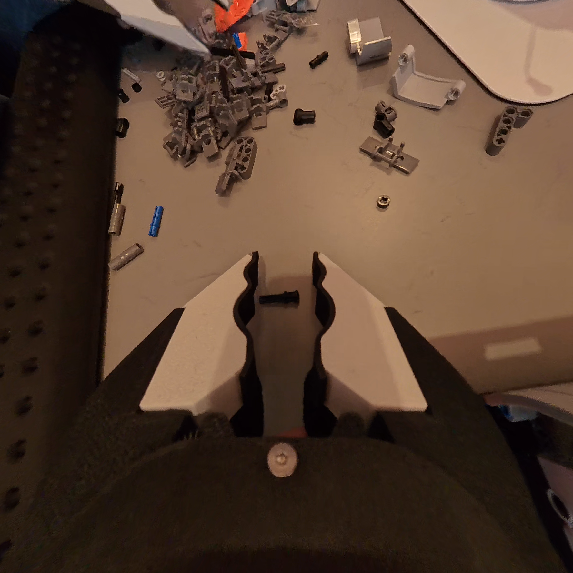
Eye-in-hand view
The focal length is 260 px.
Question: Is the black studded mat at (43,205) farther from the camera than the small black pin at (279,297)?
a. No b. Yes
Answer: b

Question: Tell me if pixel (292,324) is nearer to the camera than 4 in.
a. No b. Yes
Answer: a

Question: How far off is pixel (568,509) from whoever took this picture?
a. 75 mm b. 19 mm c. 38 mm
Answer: a

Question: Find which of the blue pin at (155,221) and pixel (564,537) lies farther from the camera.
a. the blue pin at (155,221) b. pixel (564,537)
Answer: a

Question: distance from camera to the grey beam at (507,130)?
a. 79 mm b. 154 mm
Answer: b

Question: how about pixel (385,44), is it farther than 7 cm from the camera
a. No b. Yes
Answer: b

